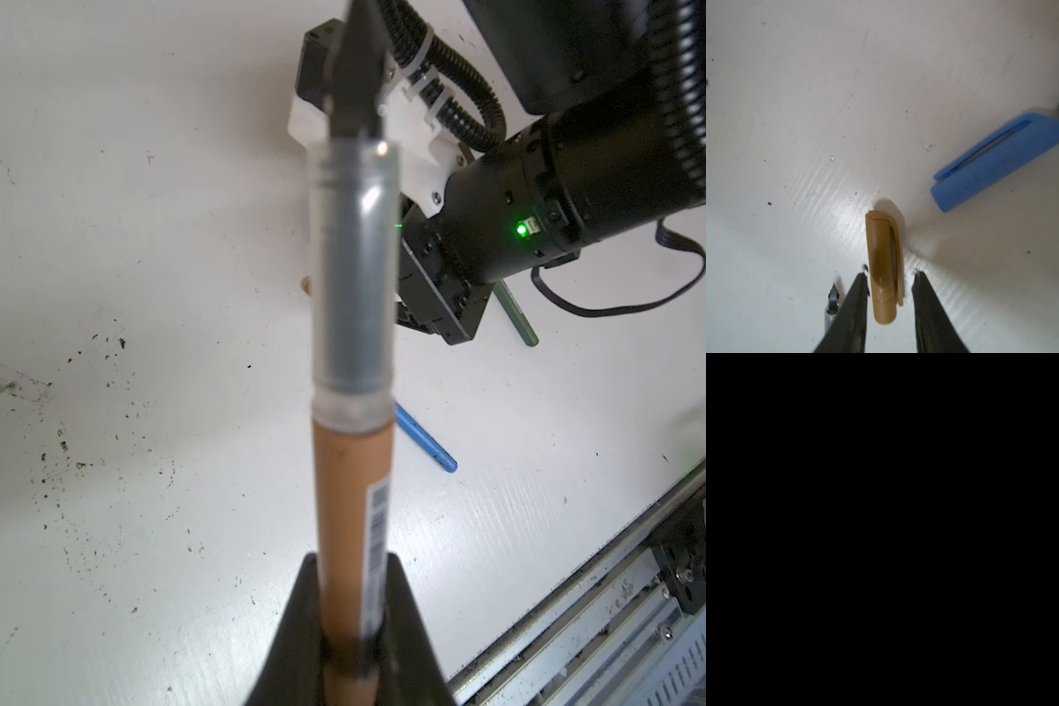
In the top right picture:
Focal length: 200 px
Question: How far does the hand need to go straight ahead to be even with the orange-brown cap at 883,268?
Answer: 0.4in

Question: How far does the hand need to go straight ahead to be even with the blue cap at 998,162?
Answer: 0.6in

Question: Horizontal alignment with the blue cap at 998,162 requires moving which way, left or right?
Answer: right

